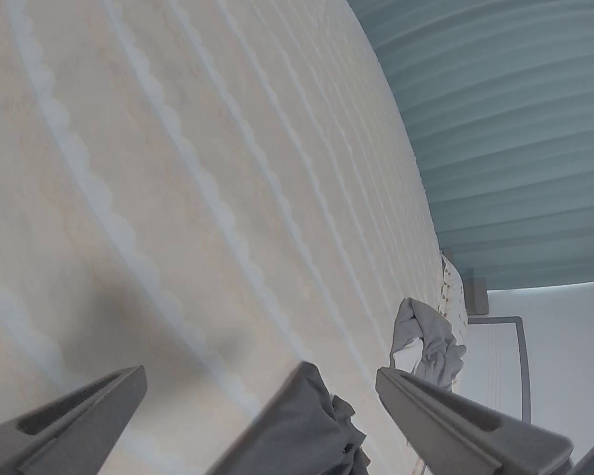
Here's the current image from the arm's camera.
Question: Compared to the point at (185, 380), how much farther from the lens is the point at (362, 378) in centimeters? A rough figure will do. Leave out the unit.
Answer: 21

Question: Tell me the distance from the viewpoint to the point at (140, 86). Report lengths in centimeters. A rough figure will do. Leave out the unit.
Answer: 15

Question: How far into the scene is the point at (100, 110), counting from the camera in centimeters? A rough figure will do. Leave out the unit.
Answer: 12

Question: How far away does the point at (150, 314) sit from the point where this was shot in centimeters? A rough figure will do. Leave out the unit.
Answer: 13

Question: I'd like the distance from the camera to the point at (61, 339). Report lengths in centimeters. A rough figure will do. Leave out the unit.
Answer: 9

